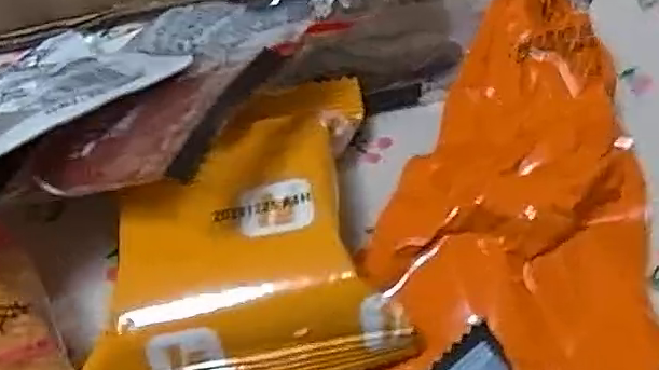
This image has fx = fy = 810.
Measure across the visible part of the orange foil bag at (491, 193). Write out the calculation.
True size ≈ 6.3 cm
Endpoints: (394, 193), (646, 195)
Size in pixels = √((646 - 394)² + (195 - 193)²) = 252 px
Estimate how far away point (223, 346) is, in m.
0.16
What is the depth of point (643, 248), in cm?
19.1
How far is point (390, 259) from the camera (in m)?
0.18
